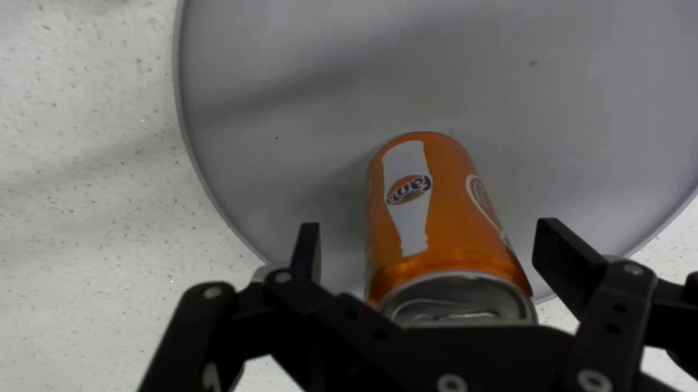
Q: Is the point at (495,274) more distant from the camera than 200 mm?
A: no
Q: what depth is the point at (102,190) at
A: 23.3 cm
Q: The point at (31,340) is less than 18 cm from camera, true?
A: no
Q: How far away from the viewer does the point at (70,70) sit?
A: 19.8 cm
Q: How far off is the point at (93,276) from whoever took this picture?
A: 26.6 cm
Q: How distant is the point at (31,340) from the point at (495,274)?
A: 34.7 cm
